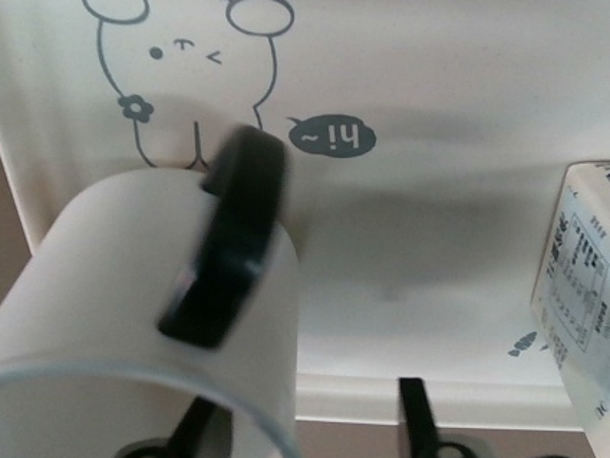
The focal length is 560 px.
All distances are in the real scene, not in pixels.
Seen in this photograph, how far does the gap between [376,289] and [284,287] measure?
6.1 cm

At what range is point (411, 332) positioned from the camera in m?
0.24

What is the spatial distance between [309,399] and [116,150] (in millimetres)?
141

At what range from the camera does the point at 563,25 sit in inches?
5.96

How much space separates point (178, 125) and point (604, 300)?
0.14 meters

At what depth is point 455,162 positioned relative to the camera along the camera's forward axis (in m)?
0.18

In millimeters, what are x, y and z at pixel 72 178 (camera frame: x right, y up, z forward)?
(-79, 17, 196)

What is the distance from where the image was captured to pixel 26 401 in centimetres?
17.5

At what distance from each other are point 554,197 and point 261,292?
0.356 feet

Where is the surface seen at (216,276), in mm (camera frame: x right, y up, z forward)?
(-19, -10, 121)

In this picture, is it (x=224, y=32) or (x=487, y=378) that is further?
(x=487, y=378)

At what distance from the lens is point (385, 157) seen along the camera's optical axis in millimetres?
184

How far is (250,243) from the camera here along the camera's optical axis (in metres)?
0.12

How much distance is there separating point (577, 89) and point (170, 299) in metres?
0.13

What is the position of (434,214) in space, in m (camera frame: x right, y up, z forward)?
(0.046, 0.005, 0.197)

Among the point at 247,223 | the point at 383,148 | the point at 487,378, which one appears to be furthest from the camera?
the point at 487,378

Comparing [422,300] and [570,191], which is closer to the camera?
[570,191]

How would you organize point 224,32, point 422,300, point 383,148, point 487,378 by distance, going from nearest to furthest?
point 224,32 → point 383,148 → point 422,300 → point 487,378

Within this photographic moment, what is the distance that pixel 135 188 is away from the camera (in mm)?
169

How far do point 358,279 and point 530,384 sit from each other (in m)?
0.10

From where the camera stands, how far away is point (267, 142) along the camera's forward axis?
144mm

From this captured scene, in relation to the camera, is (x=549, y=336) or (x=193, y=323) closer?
(x=193, y=323)

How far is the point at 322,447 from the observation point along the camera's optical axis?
29.3 centimetres
